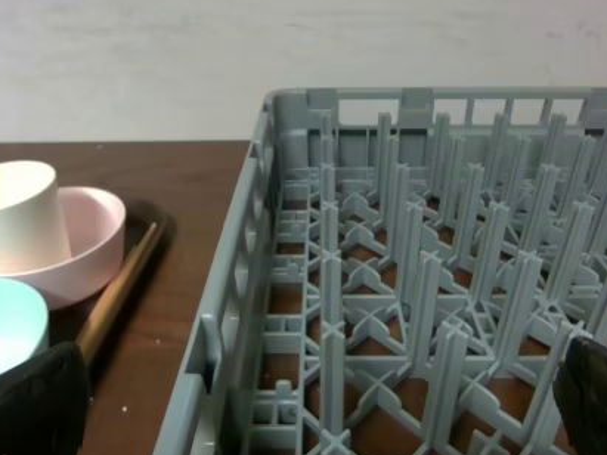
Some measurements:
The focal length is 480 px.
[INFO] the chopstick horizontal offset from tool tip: 143 millimeters to the left.
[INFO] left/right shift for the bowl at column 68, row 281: 169 millimeters to the left.
